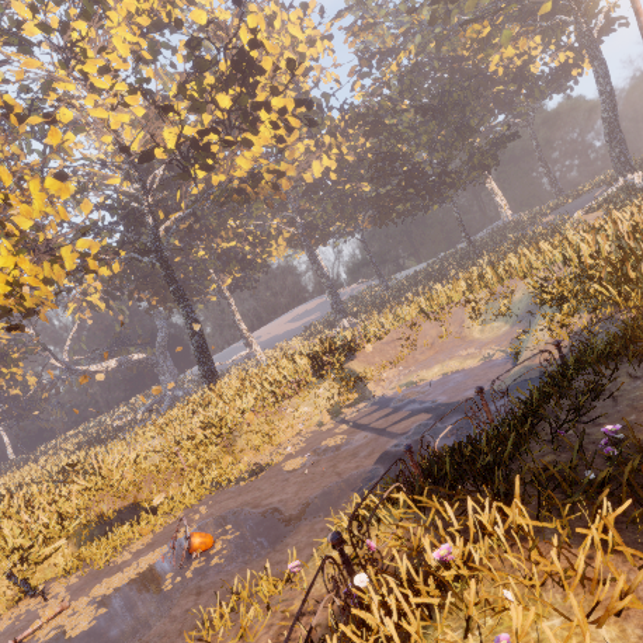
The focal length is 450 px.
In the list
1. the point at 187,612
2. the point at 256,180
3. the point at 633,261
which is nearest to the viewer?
the point at 187,612

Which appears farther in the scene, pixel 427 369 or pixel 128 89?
pixel 128 89

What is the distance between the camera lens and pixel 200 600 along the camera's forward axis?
7.14 meters

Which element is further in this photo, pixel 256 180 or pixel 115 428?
pixel 115 428

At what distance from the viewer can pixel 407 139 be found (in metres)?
47.5

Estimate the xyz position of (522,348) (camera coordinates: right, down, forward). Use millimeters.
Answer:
(6271, 914, 13624)

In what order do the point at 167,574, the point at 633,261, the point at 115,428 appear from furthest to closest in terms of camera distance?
the point at 115,428
the point at 633,261
the point at 167,574

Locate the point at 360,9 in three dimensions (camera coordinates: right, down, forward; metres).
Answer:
(5.20, -39.45, 62.39)

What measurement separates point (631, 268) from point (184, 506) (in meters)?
14.1

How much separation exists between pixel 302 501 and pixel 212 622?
376 centimetres

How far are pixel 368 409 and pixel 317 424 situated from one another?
2.17 meters

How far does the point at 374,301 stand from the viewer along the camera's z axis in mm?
57339

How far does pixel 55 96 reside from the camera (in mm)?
21361

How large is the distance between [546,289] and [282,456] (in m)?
9.71

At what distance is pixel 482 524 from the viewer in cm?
429

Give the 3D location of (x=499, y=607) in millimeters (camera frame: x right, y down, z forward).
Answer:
(1242, 2000, 2872)

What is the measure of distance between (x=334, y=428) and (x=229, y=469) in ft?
12.4

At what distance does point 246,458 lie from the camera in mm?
14542

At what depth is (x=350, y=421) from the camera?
1488cm

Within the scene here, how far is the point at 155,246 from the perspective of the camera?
98.0 ft

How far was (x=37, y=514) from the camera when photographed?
15170 millimetres

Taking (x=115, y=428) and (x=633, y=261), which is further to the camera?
(x=115, y=428)

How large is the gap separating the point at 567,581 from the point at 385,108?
4731 centimetres
